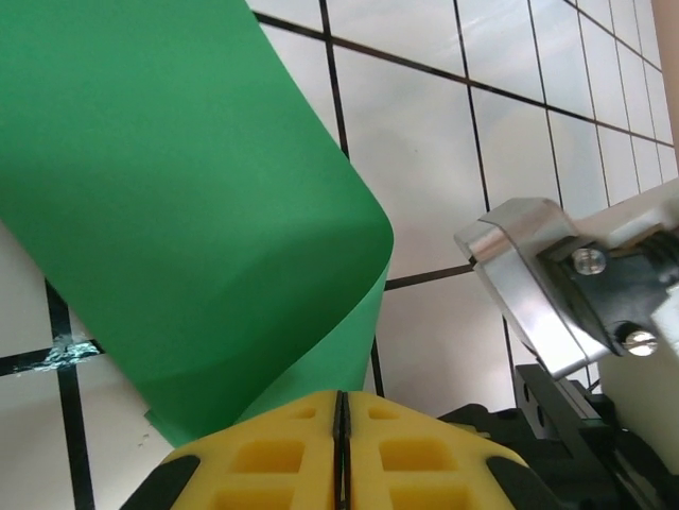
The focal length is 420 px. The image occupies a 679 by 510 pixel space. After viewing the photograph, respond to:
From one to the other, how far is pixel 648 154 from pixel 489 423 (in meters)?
0.474

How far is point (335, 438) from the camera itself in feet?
0.232

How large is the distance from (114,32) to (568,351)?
0.142m

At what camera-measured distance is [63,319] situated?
9.9 cm

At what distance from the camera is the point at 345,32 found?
0.172 meters

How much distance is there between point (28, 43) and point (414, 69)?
0.504ft

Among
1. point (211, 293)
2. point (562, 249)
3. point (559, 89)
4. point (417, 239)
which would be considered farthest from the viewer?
point (559, 89)

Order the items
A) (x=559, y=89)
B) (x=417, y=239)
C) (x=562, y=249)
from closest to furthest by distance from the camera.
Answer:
1. (x=562, y=249)
2. (x=417, y=239)
3. (x=559, y=89)

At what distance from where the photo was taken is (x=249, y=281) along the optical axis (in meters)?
0.131

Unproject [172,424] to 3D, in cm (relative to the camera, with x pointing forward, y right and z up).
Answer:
(11.2, -4.4, -4.5)

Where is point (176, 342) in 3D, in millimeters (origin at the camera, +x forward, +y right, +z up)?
(115, -44, -23)

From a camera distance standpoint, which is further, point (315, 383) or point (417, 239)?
point (417, 239)

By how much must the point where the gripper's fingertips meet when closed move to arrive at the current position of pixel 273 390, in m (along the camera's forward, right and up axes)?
(0.034, -0.021, -0.006)

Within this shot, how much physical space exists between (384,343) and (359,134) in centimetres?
8.5

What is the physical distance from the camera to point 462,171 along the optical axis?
0.216m

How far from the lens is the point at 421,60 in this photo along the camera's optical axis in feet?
0.669

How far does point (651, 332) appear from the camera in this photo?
0.089 m

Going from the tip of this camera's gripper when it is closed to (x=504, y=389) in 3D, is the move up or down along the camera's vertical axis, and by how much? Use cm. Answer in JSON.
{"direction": "down", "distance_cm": 3.5}

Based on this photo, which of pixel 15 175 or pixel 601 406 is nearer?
pixel 15 175

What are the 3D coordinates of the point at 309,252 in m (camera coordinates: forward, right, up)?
(0.147, -0.010, 0.002)

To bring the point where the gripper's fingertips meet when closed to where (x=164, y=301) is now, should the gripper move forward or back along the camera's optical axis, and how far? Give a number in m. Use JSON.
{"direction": "forward", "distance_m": 0.021}

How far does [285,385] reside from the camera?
131 millimetres

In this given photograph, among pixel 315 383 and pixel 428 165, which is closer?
pixel 315 383

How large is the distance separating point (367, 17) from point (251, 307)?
0.447ft

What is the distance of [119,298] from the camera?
107 mm

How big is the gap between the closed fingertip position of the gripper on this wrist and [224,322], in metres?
0.049

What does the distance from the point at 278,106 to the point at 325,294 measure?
0.068 m
